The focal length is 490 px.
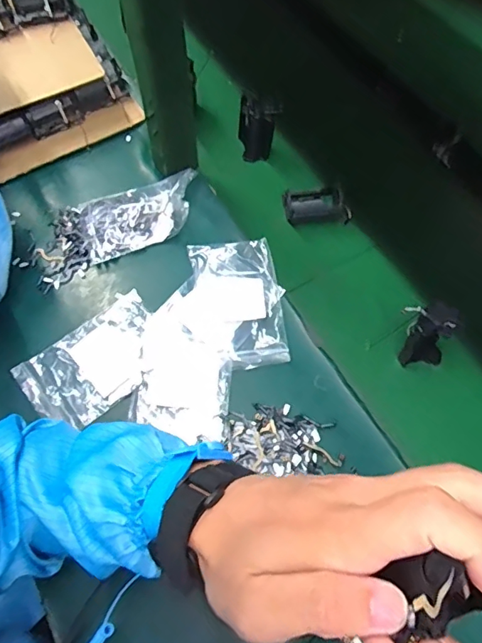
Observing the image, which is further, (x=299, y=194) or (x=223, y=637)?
(x=299, y=194)

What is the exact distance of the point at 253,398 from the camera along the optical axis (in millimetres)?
494

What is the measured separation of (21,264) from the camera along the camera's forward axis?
0.571 m

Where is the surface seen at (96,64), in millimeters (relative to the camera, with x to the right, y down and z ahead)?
(-186, -333, 636)

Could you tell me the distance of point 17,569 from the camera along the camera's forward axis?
35.7cm

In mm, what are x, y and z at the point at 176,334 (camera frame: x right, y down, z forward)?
(-69, 14, 527)

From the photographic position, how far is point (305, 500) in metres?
0.225

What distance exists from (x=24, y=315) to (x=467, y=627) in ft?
1.768

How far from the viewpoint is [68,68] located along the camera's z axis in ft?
2.063

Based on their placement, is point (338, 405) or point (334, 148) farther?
point (334, 148)

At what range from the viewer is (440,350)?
20.75 inches

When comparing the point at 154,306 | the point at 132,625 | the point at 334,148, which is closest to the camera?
the point at 132,625

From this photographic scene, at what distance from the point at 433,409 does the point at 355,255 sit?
198 millimetres

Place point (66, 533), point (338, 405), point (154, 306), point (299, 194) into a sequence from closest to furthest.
point (66, 533) < point (338, 405) < point (154, 306) < point (299, 194)

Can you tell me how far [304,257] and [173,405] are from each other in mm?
230

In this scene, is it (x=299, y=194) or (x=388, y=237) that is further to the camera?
(x=388, y=237)

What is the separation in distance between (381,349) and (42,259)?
400mm

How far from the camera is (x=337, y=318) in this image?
542 mm

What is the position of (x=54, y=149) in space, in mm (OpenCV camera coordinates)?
(-248, -229, 654)

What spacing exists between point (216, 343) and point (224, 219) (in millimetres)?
173

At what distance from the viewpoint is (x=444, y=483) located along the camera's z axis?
0.216 meters

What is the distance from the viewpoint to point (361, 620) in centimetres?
18.7

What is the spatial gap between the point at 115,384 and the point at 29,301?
153 millimetres
